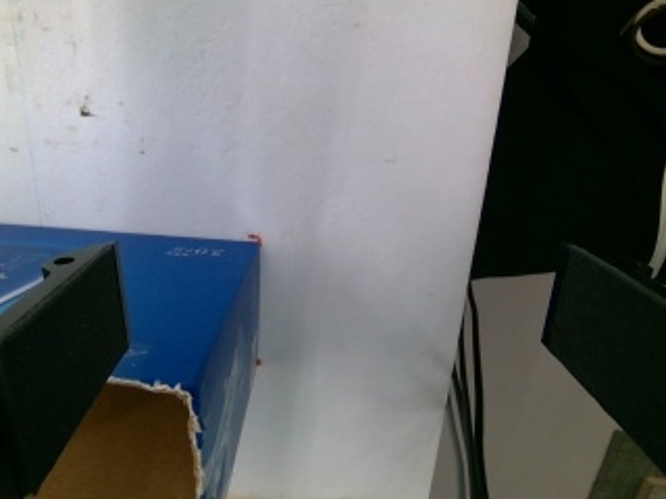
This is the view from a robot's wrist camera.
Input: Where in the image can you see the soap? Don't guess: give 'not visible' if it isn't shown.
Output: not visible
